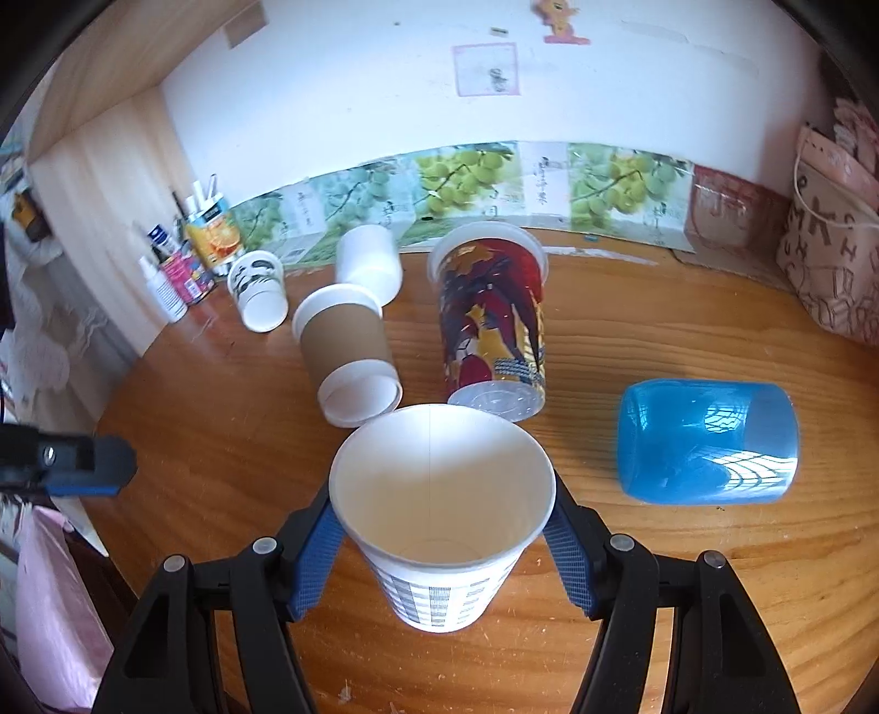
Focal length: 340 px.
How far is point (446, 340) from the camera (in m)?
0.199
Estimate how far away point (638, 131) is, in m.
0.253
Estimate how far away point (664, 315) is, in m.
0.249
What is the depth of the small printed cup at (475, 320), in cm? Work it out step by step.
Real size: about 6.2 cm
Edge pixels: (439, 320), (542, 322)
Size in pixels = sqrt((542 - 439)^2 + (322 - 320)^2) = 103 px
Depth = focal length * real size / size in pixels = 340 * 6.2 / 103 = 20.5 cm
